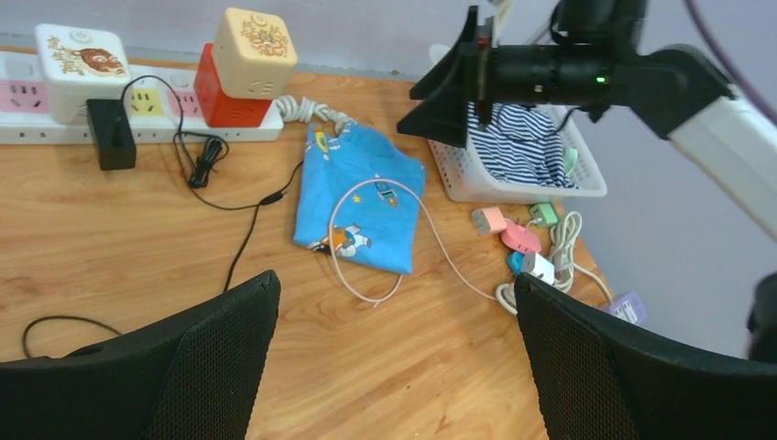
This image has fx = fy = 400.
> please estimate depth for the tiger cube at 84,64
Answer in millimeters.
309 millimeters
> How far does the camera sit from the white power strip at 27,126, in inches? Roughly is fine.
13 inches
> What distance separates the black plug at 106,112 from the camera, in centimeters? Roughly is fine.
32 centimeters
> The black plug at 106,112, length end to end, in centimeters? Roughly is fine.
6 centimeters
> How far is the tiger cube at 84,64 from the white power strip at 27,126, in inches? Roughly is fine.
3 inches
